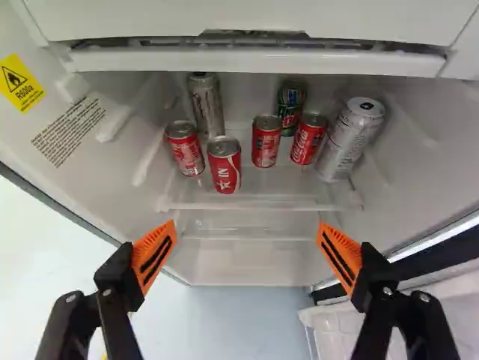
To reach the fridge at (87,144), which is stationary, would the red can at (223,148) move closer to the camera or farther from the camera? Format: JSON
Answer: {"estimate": "closer"}
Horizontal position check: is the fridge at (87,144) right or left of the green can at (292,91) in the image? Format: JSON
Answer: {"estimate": "left"}
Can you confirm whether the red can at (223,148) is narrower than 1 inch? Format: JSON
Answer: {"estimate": false}
